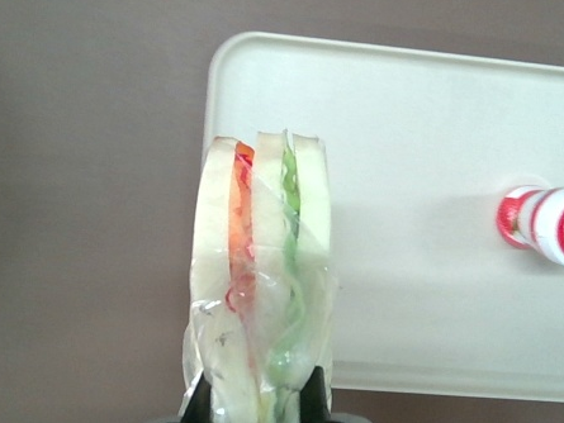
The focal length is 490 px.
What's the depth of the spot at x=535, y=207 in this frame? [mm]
330
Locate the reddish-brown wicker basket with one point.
No reddish-brown wicker basket in this image
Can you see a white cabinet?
No
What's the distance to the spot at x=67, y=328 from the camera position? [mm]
383
